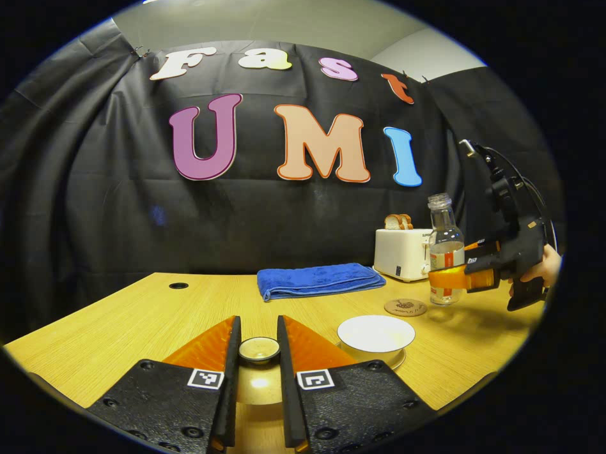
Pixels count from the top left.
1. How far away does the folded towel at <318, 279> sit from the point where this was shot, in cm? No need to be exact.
52 cm
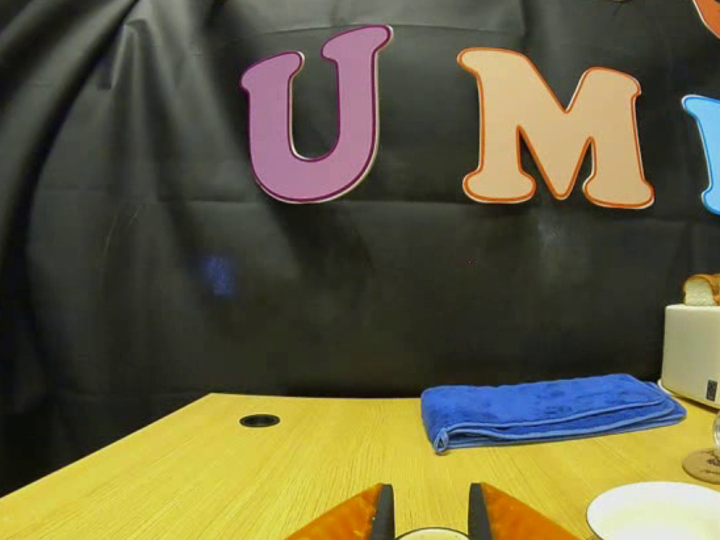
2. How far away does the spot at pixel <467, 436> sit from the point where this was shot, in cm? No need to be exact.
41 cm
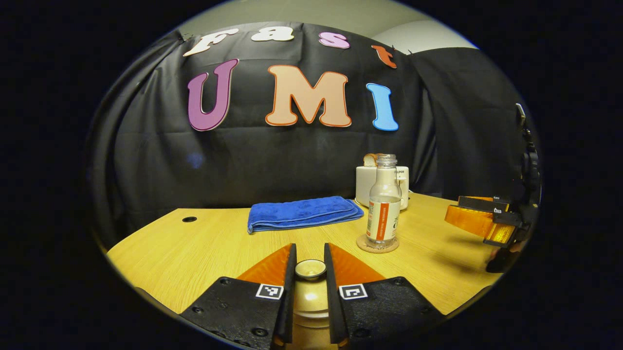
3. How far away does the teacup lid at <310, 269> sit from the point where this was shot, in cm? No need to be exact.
10 cm
